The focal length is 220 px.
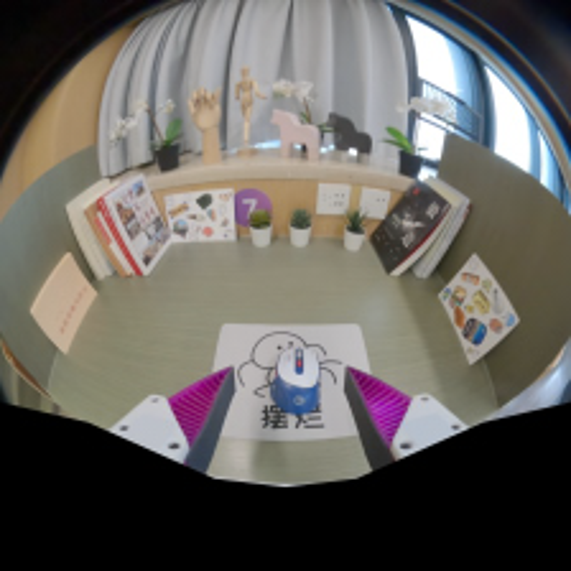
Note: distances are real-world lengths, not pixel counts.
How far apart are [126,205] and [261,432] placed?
56.1 centimetres

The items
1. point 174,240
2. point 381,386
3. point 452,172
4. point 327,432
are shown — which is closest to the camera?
point 381,386

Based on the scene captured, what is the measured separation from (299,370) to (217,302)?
0.779 feet

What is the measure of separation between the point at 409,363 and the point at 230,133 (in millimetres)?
920

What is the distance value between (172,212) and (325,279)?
0.467 m

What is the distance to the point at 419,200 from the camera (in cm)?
46.6

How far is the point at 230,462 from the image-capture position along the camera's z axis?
0.734 ft

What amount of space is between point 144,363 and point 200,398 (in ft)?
1.041

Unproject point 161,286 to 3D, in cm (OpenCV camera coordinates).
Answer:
(-29.7, 0.5, 47.6)

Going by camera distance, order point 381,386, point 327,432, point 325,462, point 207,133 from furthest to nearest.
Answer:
1. point 207,133
2. point 327,432
3. point 325,462
4. point 381,386

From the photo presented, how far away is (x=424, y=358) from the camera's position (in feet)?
1.133

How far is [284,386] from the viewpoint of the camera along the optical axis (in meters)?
0.280

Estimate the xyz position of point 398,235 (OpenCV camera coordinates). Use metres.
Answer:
(0.292, -0.127, 0.515)

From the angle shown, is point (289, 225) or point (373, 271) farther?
point (289, 225)

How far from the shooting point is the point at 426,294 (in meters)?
0.472

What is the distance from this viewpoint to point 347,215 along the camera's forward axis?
556 mm

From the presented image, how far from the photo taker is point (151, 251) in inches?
20.48

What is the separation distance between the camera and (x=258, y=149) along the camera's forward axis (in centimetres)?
70.1

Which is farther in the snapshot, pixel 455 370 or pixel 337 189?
pixel 337 189

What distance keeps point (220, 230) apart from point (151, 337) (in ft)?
1.162

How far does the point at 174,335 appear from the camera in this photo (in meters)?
0.380

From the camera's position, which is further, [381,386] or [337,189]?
[337,189]

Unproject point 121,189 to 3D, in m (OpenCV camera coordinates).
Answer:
(-0.403, -0.232, 0.392)
